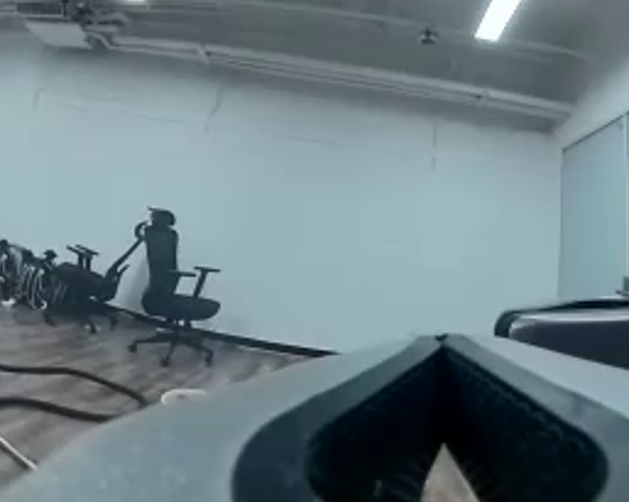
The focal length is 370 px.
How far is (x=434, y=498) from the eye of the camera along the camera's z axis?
1504 millimetres

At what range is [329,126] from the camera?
140.64 inches

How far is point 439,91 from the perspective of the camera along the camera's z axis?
2987 mm

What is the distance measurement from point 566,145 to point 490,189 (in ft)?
2.903

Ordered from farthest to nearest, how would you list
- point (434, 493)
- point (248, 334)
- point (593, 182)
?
point (248, 334) → point (593, 182) → point (434, 493)

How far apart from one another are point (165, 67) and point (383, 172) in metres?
2.654

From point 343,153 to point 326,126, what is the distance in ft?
1.086

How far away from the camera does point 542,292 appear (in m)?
3.204

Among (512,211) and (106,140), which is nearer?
(512,211)

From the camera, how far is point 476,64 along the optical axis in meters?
3.090

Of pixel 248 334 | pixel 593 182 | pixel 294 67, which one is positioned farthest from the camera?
pixel 248 334

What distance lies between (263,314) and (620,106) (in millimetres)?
3571

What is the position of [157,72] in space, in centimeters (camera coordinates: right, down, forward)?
(-180.6, -183.6, 384.2)

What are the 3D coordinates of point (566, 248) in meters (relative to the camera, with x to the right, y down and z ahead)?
(2.286, 0.070, 2.950)

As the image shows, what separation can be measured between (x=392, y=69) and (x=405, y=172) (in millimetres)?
1021

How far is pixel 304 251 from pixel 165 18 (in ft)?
9.295

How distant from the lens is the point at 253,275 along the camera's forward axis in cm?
364.6

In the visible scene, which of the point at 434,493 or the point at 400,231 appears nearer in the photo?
the point at 434,493

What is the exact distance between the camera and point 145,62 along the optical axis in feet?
12.678

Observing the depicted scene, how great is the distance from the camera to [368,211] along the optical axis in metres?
3.495

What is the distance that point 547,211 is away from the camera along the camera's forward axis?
10.519 feet

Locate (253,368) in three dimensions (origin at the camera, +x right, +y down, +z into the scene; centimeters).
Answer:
(-49.9, 93.0, 309.9)

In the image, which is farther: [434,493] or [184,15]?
[184,15]
